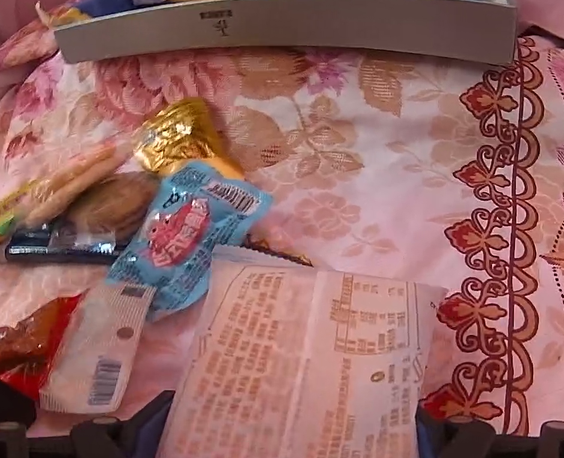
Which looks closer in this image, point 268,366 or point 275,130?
point 268,366

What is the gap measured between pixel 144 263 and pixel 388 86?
177 millimetres

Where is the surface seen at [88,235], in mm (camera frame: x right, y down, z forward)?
(-108, 1, 232)

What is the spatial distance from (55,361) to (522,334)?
202mm

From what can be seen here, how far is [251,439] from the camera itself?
0.102 meters

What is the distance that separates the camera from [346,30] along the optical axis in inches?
9.67

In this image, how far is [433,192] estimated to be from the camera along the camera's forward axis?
24.4cm

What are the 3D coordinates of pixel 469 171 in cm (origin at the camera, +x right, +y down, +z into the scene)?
(11.2, -3.7, 25.1)

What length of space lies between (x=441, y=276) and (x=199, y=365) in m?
0.132

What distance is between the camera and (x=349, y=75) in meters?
0.270

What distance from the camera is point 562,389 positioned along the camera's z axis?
0.148 metres

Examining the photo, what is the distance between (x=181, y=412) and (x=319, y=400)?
3.7 cm

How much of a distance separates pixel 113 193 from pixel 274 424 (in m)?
0.180

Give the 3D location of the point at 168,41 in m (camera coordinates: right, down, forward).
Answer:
(-0.079, -0.136, 0.289)

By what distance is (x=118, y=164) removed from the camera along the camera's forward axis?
247 millimetres

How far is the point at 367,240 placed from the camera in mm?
227

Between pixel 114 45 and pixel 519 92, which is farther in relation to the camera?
pixel 114 45

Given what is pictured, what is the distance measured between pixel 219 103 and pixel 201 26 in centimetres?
6.3

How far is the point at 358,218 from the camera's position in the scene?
241mm

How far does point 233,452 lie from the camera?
99mm

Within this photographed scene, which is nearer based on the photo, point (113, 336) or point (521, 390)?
point (521, 390)

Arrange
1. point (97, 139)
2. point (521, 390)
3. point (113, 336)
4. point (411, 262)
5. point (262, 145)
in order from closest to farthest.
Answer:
point (521, 390), point (113, 336), point (411, 262), point (262, 145), point (97, 139)

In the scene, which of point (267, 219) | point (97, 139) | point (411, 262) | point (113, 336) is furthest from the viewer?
point (97, 139)
